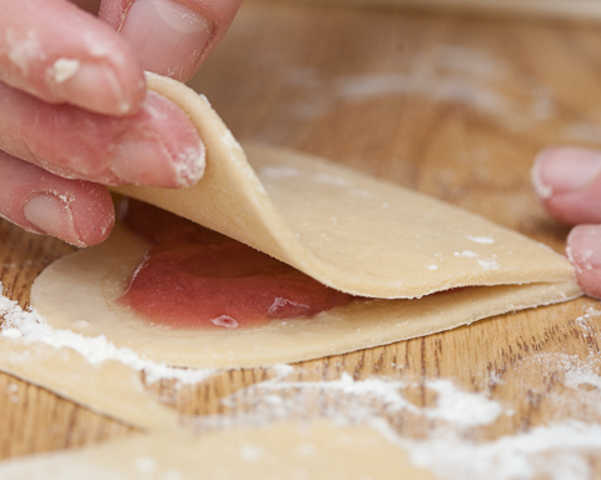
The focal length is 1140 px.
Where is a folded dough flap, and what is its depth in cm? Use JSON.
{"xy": [344, 220], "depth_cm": 23.3}
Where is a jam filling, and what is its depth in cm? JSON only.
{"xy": [214, 279], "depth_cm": 21.6}
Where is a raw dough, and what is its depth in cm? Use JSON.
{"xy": [321, 245], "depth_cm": 21.7}
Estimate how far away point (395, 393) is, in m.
0.20
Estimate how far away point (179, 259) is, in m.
0.22
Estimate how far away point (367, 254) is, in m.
0.22
